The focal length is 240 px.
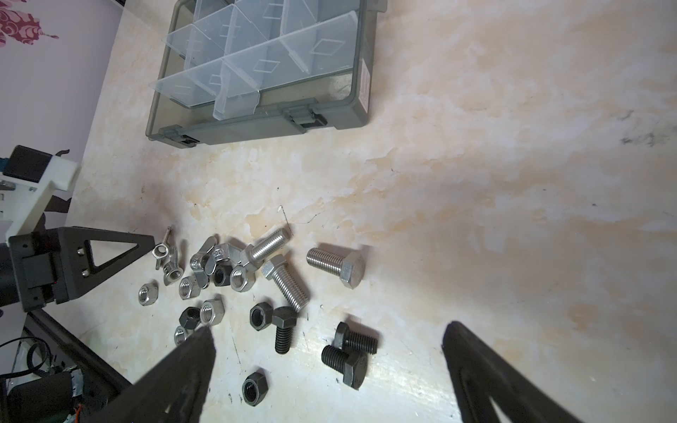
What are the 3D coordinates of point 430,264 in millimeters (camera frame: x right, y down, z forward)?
(76, 45, 180)

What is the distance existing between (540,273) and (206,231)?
328 millimetres

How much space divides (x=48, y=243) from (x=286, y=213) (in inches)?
9.22

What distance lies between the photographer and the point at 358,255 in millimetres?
192

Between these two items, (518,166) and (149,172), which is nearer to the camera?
(518,166)

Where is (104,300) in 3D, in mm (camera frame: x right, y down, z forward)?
(-363, 151, 384)

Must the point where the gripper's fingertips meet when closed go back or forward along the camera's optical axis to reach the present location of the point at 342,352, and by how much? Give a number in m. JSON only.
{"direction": "forward", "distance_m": 0.092}

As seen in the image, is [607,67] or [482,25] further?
[482,25]

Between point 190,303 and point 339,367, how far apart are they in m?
0.21

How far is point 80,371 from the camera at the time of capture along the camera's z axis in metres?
0.35

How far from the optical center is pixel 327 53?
0.22 metres

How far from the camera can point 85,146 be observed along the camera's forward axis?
0.57m

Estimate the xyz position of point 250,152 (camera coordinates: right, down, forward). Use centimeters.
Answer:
(-9.6, -5.5, 28.9)

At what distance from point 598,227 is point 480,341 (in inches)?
5.15

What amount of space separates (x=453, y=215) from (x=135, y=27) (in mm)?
727

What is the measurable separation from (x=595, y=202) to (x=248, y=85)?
1.031ft

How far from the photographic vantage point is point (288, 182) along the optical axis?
0.26m

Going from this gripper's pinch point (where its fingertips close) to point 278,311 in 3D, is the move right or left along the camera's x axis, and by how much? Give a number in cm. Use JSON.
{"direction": "left", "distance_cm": 4.6}

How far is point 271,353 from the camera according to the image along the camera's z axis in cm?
22.8

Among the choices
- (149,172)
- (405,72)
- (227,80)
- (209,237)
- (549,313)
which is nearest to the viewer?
(549,313)

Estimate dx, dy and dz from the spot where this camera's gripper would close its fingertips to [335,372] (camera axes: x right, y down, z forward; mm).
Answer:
(6, 83, 103)

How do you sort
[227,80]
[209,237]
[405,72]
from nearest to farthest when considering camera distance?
[405,72] < [227,80] < [209,237]

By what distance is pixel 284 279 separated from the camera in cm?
21.8

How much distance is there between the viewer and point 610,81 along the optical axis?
0.496 ft

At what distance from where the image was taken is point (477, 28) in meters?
0.19

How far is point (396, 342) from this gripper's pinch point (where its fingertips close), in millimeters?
113

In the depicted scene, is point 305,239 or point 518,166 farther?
point 305,239
